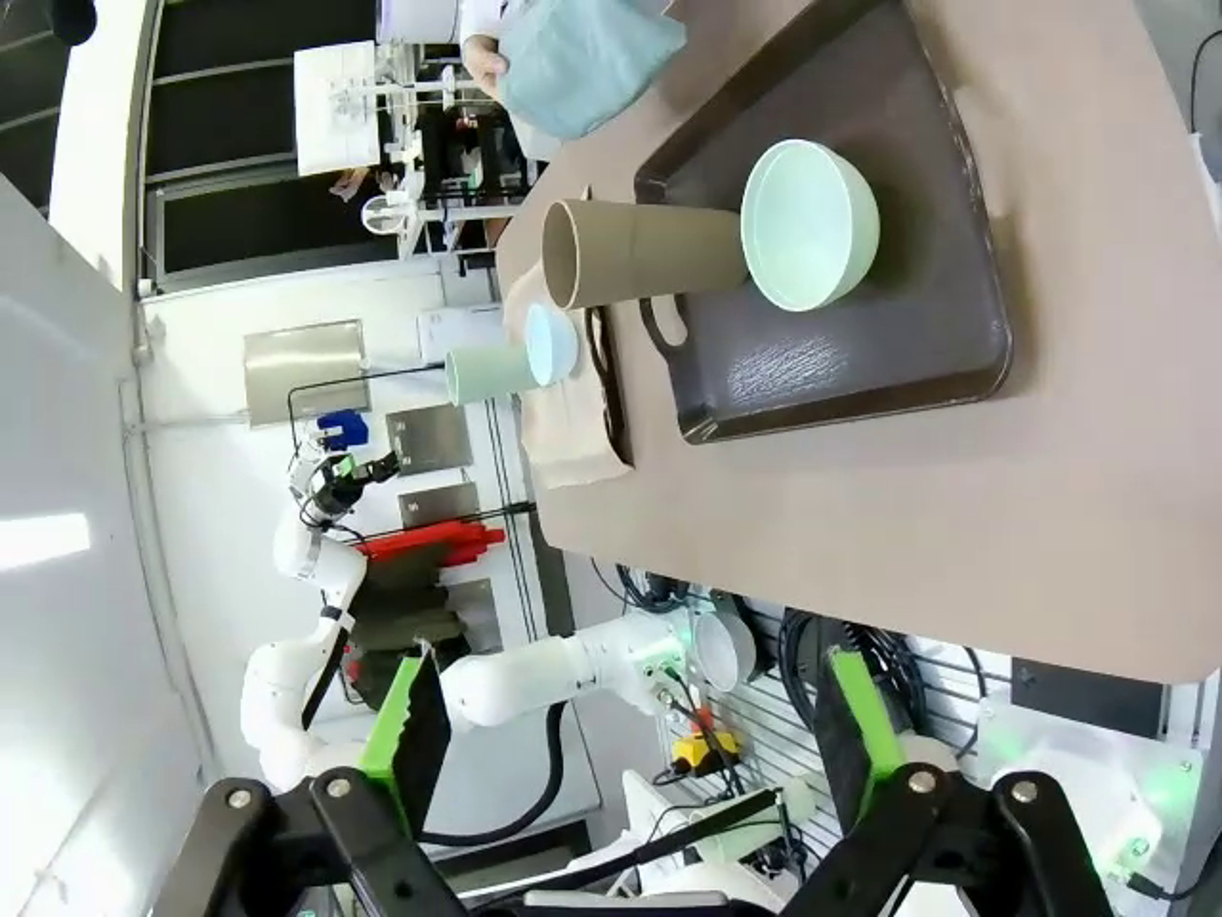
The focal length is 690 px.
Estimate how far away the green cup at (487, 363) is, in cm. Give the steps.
Real span ≈ 8.1 cm
Opposite edges: (483, 346), (495, 396)
Span in pixels = sqrt((495 - 483)^2 + (396 - 346)^2) = 51 px
Depth = focal length * real span / span in pixels = 690 * 8.1 / 51 = 109.6 cm
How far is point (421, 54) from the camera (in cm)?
305.6
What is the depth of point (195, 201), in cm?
381.3
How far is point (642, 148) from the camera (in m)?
0.696
